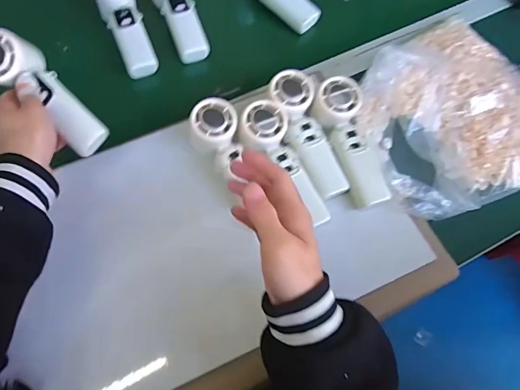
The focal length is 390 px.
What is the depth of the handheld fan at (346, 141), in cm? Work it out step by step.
Opposite edges: (330, 77), (367, 207)
Real size ≈ 16.8 cm
Apparent size = √((367 - 330)² + (207 - 77)²) = 135 px
Depth = focal length · real size / apparent size = 390 · 16.8 / 135 = 48.5 cm
